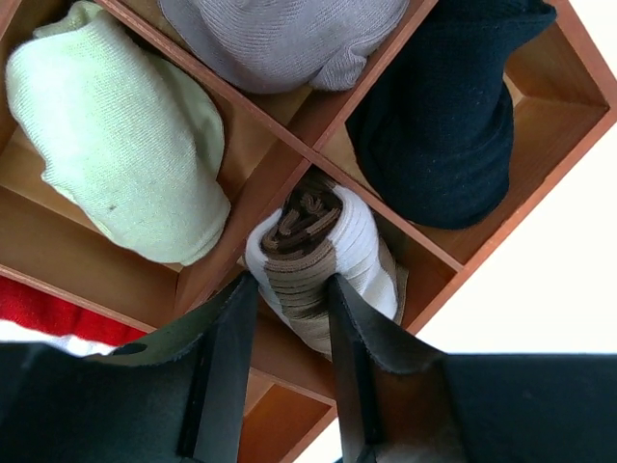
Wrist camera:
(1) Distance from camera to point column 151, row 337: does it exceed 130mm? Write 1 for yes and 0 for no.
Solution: 0
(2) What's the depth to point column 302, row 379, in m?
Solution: 0.169m from the camera.
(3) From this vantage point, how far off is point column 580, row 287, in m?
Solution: It's about 0.249m away.
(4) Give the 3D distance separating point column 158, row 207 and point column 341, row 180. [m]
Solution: Somewhere around 0.063m.
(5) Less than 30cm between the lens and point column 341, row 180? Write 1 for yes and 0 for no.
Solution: 1
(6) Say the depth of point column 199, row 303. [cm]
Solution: Roughly 14.0cm from the viewpoint.
